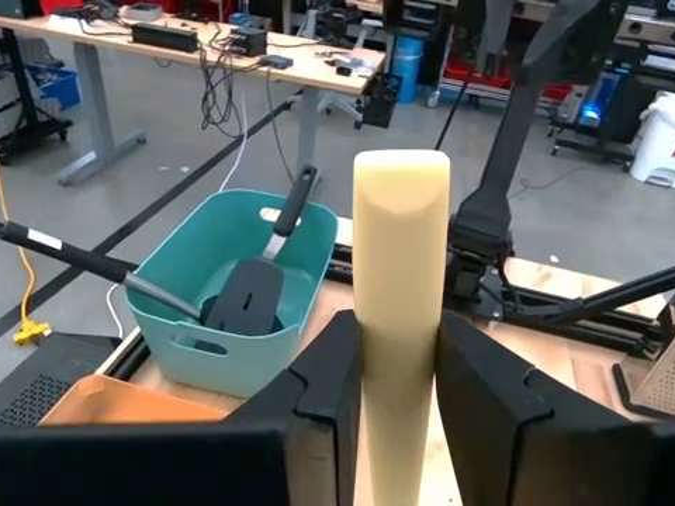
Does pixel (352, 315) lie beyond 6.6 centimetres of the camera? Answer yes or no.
yes
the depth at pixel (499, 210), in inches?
23.1 inches
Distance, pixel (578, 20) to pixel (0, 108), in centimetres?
294.8 centimetres
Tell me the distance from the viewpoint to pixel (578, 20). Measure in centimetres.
23.9 centimetres
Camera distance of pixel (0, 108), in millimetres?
2425 millimetres
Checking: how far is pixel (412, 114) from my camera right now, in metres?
3.955 metres
